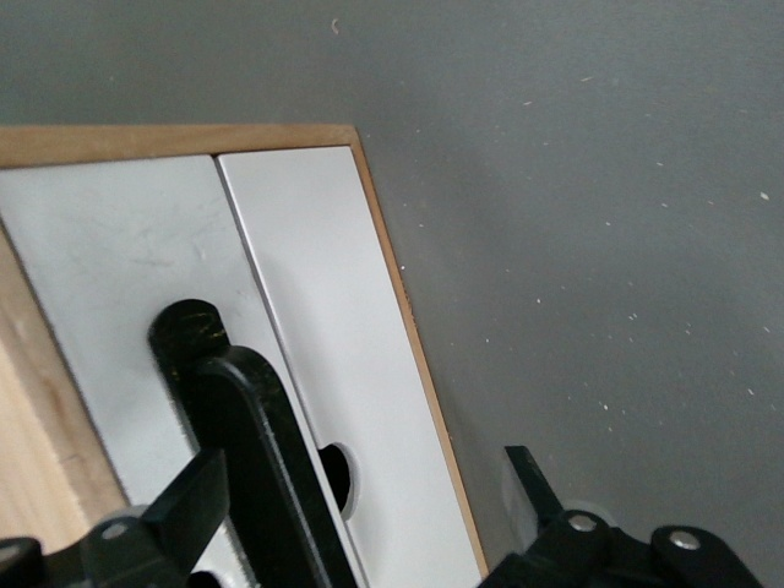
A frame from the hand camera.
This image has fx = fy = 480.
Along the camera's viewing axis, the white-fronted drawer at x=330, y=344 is 23.3 cm out.
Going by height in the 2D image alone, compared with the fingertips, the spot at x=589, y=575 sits lower.
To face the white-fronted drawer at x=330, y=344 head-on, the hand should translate 2.2 cm left and 3.4 cm up.
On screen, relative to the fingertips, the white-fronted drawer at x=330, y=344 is higher.
